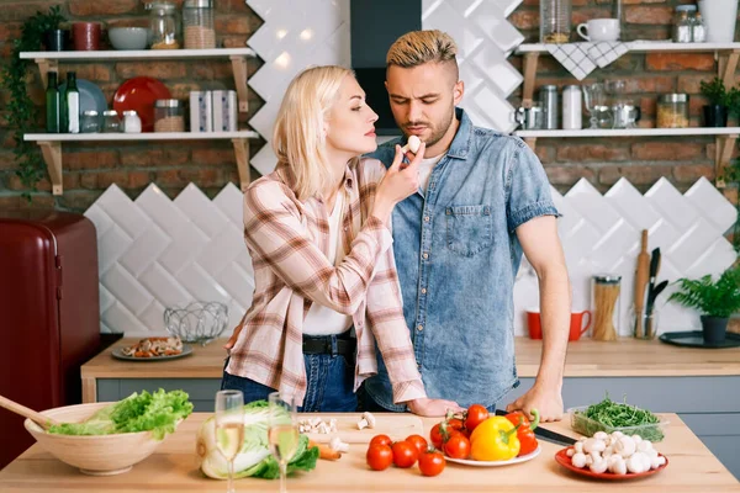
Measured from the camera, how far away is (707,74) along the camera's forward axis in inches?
164

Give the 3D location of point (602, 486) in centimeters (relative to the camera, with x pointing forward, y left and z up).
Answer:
(187, -45, -47)

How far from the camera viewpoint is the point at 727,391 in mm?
3621

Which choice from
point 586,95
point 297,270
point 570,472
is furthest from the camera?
point 586,95

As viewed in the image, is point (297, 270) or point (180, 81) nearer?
point (297, 270)

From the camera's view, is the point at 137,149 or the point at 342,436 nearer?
the point at 342,436

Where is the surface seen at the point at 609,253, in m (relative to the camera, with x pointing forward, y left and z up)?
(4.22, -1.05, -0.03)

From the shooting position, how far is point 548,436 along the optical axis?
212 cm

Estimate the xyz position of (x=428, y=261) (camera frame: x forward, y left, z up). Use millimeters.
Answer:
(2613, -159, -42)

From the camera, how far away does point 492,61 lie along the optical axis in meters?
4.13

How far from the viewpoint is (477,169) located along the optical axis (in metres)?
2.62

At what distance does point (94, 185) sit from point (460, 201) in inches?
88.7

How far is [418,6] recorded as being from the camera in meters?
3.83

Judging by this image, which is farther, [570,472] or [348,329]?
[348,329]

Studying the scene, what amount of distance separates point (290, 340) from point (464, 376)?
1.70 ft

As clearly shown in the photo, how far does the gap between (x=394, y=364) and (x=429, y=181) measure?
0.53 metres

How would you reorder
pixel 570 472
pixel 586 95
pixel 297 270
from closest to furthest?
1. pixel 570 472
2. pixel 297 270
3. pixel 586 95

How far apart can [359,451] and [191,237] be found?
7.81 ft

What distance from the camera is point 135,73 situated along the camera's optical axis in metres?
4.23

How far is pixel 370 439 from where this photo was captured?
212 centimetres

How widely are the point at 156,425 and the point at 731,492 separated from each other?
1123 mm

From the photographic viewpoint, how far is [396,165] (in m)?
2.40

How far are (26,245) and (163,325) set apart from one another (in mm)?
830
